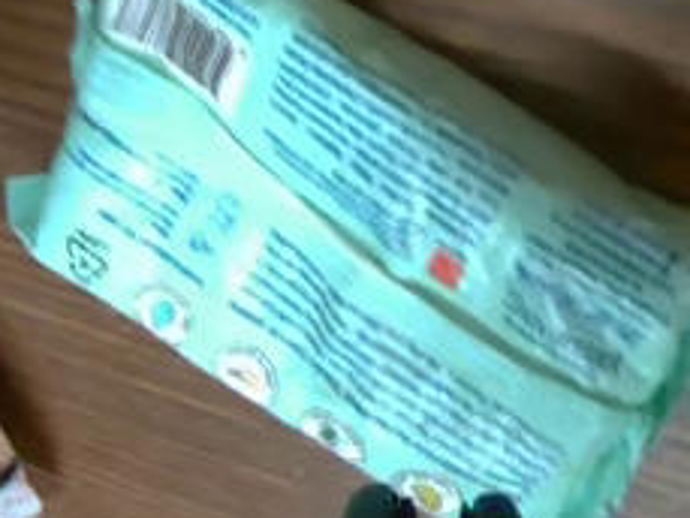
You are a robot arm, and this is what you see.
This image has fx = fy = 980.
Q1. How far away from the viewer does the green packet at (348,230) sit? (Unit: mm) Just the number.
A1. 158

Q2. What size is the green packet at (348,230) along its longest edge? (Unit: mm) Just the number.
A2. 118

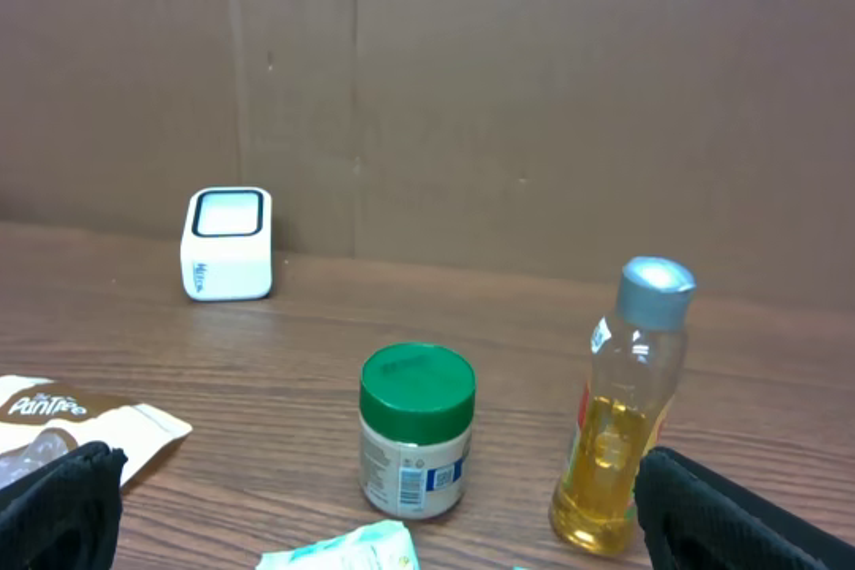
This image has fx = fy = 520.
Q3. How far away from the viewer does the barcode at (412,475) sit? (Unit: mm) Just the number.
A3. 280

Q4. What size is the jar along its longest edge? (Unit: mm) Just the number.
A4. 99

